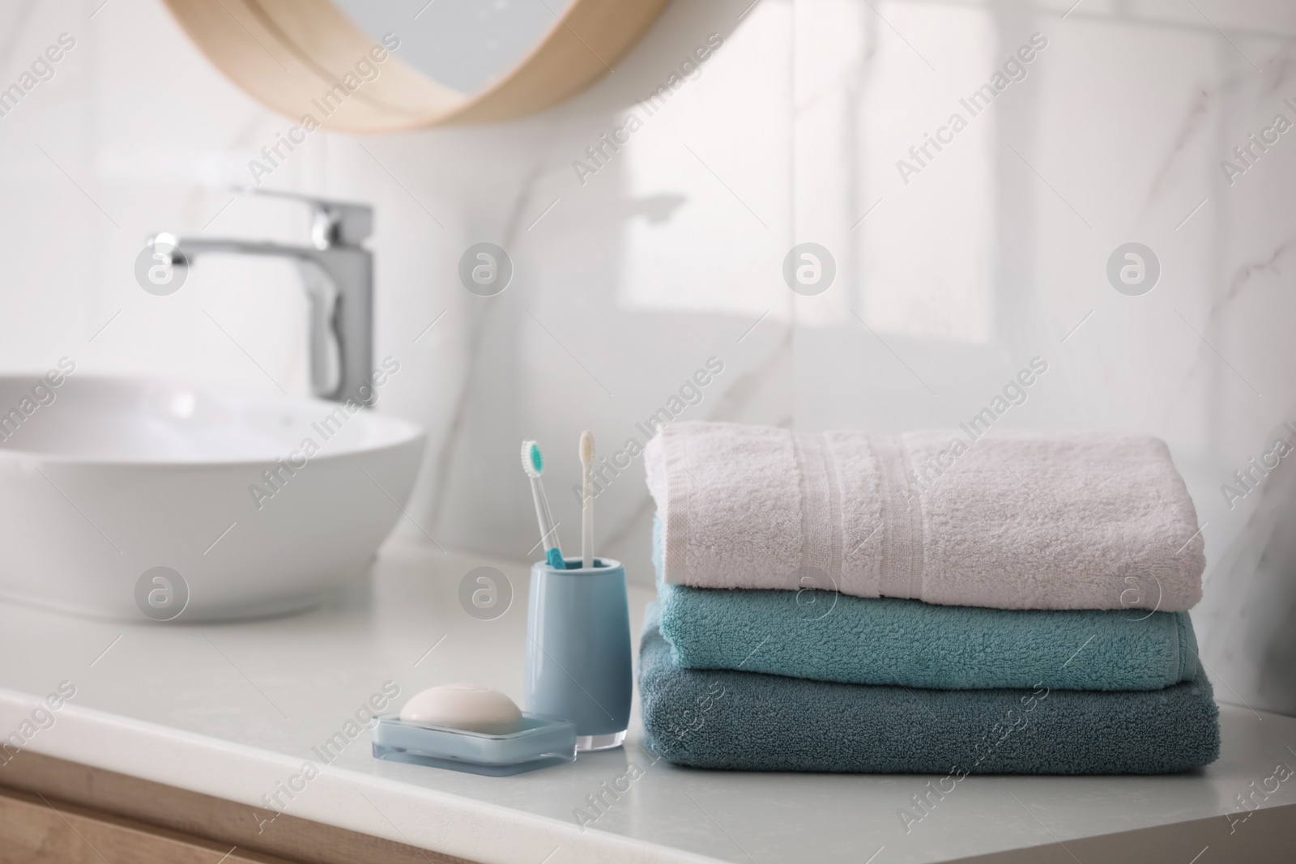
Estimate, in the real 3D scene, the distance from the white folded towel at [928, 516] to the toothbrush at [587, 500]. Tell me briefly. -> ~7.9 inches
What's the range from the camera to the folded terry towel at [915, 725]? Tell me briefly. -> Maybe 39.5 inches.
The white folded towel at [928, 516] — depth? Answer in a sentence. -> The depth is 39.6 inches.
